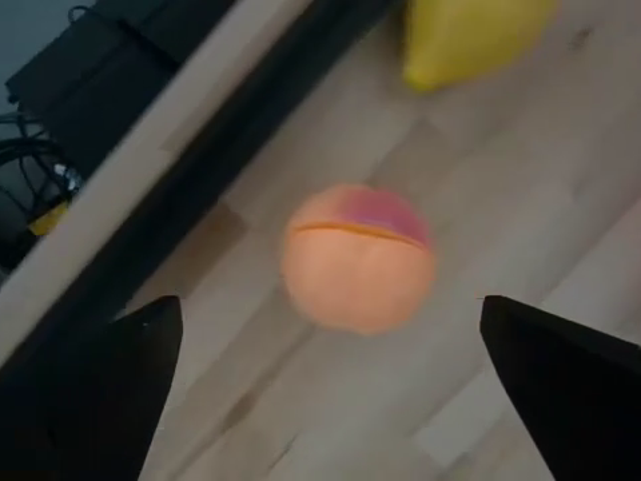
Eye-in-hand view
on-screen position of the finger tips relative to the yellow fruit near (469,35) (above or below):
below
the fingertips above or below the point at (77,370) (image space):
above
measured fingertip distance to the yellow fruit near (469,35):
10.4 cm
